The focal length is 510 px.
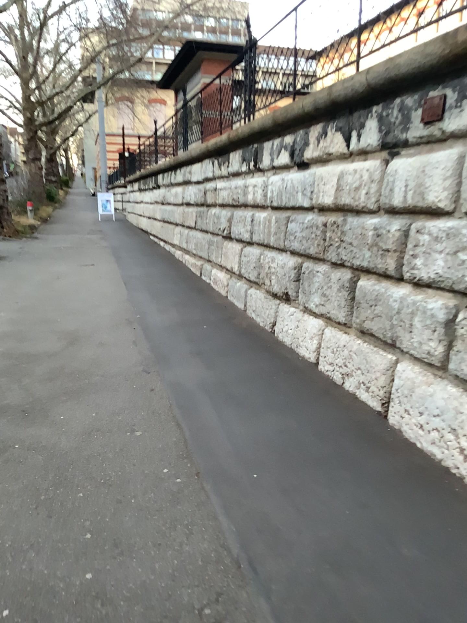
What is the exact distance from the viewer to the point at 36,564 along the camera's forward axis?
210 centimetres

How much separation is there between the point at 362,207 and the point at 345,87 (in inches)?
37.4

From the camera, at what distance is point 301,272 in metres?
4.89

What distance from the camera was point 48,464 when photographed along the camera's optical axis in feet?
9.38

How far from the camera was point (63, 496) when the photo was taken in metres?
2.56

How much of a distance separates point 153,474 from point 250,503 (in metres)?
0.58

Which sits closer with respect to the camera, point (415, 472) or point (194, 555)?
point (194, 555)

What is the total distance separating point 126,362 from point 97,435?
52.0 inches

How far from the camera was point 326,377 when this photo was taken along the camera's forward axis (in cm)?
425

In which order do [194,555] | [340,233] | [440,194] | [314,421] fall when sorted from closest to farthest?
[194,555]
[440,194]
[314,421]
[340,233]

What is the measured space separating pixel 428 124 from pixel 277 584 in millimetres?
2746

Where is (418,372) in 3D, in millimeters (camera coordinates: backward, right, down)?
(-3217, 1162, 423)

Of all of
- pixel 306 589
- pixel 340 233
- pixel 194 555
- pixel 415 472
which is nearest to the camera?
pixel 306 589

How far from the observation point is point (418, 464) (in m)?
2.86

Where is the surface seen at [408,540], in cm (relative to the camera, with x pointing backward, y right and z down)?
(-223, 76, 102)

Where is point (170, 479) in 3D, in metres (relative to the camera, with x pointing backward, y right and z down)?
(-2.70, -0.33, 0.92)

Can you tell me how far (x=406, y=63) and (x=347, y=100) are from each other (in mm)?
761

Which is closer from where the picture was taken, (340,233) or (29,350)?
(340,233)

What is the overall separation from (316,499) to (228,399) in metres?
1.32

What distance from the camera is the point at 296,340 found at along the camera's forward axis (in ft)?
16.1

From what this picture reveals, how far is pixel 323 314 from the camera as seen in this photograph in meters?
4.48

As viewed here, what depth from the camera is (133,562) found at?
6.85 feet
